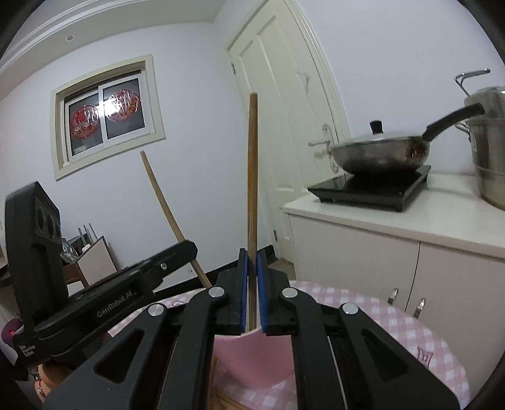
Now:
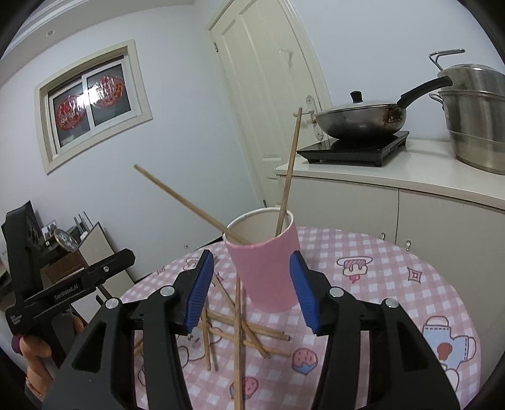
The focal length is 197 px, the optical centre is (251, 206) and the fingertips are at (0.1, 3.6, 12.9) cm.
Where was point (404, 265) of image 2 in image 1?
[415, 343]
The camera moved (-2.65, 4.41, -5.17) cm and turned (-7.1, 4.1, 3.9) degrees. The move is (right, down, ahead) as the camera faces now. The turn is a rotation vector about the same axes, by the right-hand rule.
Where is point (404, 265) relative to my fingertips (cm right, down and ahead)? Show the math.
Same point in image 1: (415, 343)
Lens distortion: too large to triangulate
Depth by eye ≈ 19.8 cm
Right of the camera ≈ 20.9 cm
Down from the camera ≈ 8.0 cm
From the fingertips = (right, down, depth) − fingertips = (20.9, 8.0, 19.8) − (0.1, 3.6, 12.9) = (20.8, 4.4, 6.9) cm
Between the fingers? no
